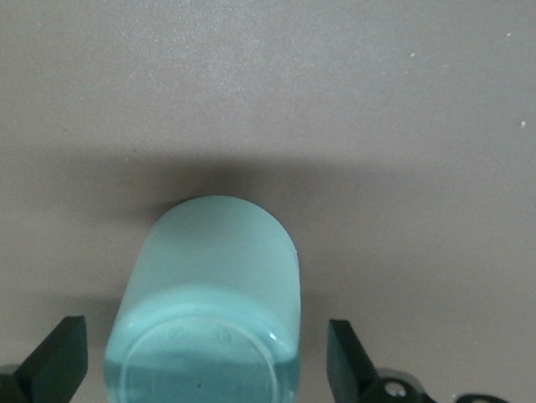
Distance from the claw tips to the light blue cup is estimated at 0.054 m.
